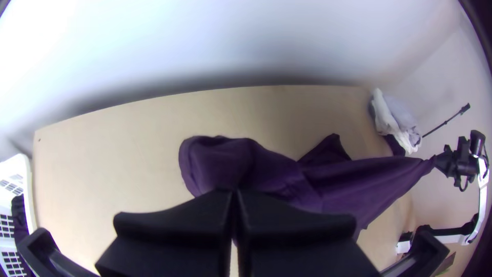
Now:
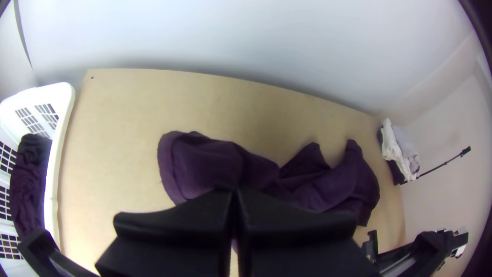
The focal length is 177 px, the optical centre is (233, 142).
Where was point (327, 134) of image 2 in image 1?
[305, 129]
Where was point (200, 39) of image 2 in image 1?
[132, 57]
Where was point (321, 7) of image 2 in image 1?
out of view
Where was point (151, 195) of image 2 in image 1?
hidden
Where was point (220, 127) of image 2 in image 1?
[164, 165]
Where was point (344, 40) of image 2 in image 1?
[308, 10]
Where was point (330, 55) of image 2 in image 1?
[295, 31]
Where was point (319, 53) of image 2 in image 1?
[280, 31]
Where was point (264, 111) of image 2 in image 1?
[216, 127]
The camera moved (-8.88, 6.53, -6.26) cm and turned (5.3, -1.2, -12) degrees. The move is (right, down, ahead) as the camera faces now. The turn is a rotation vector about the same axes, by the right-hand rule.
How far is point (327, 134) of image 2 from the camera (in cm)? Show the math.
Match in image 1: (305, 129)
Lens distortion: too large to triangulate
Depth by eye ≈ 44.5 cm
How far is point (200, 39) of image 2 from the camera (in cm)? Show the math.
Match in image 1: (132, 57)
Lens distortion: too large to triangulate
Depth by eye ≈ 39.1 cm
